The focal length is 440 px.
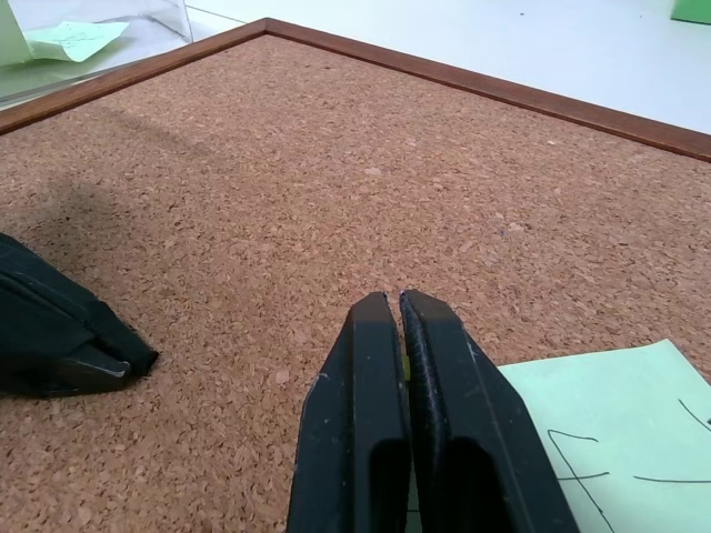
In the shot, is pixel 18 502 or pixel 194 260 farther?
pixel 194 260

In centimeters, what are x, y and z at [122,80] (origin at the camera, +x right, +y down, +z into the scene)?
(-11.3, -9.3, 21.6)

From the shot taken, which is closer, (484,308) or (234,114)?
(484,308)

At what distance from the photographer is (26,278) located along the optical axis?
94 mm

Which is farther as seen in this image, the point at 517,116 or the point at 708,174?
the point at 517,116

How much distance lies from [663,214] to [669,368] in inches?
2.50

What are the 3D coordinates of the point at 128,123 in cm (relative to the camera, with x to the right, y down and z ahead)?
(-9.7, -6.3, 19.0)

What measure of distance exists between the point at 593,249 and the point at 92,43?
0.306 metres

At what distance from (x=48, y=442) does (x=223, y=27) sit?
30.6cm

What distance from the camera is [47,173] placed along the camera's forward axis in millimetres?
163

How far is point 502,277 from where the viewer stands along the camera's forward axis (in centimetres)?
12.3

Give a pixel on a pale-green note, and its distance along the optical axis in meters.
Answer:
[600, 434], 0.090 meters

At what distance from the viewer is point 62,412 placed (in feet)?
0.317

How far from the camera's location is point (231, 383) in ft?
0.331

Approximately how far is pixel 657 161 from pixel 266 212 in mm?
146

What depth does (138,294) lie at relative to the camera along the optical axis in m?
0.120

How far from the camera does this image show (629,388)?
9.8 centimetres

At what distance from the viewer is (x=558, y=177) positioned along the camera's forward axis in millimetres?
156
